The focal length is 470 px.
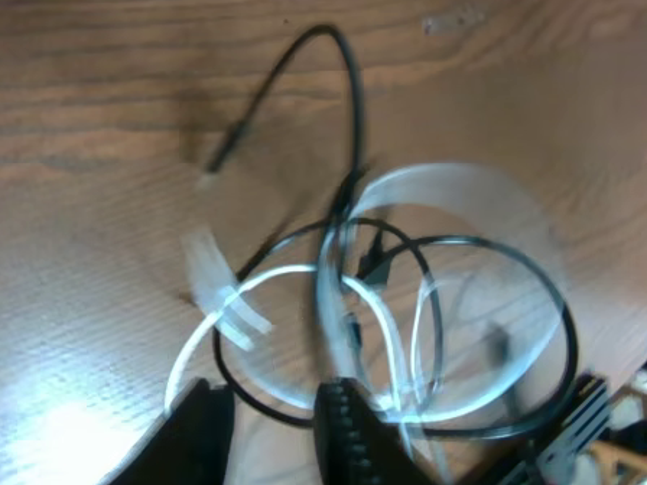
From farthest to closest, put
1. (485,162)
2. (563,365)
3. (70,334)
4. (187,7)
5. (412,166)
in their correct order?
1. (563,365)
2. (485,162)
3. (412,166)
4. (187,7)
5. (70,334)

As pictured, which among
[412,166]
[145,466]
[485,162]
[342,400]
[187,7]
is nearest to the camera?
[145,466]

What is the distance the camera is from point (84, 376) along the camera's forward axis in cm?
25.2

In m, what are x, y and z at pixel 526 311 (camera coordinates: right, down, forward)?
(0.211, 0.072, 0.517)

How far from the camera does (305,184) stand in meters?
0.335

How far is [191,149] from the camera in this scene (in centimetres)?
28.1

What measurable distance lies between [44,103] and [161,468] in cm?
23.5

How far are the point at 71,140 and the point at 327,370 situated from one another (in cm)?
23.8

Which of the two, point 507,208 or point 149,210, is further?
point 507,208

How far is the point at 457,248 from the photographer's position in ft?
1.445

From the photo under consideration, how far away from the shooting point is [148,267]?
270 millimetres

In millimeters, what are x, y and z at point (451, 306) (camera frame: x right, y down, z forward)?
(115, 59, 442)

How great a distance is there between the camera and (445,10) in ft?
1.340

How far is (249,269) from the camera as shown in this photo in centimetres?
31.2

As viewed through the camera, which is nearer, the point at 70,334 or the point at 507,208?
the point at 70,334

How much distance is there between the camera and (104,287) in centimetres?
25.6

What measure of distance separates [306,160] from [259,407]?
0.579 ft

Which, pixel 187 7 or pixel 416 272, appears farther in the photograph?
pixel 416 272

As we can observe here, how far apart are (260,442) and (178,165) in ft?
0.655

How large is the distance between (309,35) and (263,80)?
0.051 meters

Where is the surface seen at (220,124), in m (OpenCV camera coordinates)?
(-0.066, -0.075, 0.291)

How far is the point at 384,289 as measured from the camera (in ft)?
1.279

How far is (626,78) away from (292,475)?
0.602m
